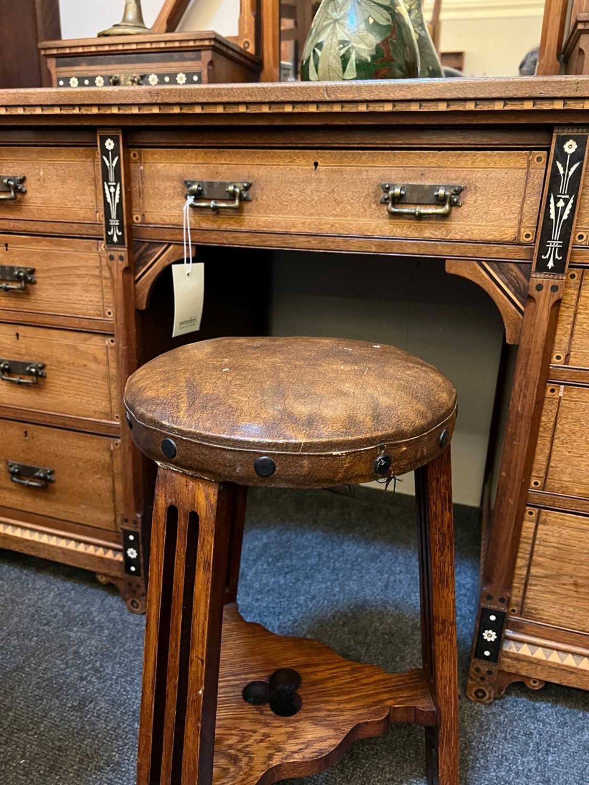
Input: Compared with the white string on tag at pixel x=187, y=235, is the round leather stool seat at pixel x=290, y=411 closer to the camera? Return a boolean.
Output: True
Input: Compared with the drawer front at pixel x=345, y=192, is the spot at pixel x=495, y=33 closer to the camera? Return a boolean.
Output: False
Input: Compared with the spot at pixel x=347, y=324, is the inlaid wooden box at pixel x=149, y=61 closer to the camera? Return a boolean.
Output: True
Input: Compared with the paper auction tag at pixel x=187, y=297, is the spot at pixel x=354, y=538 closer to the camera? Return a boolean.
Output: False
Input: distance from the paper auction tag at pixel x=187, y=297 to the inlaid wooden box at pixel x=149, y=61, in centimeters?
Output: ~37.7 centimeters
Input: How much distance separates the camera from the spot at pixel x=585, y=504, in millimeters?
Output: About 1023 millimeters.
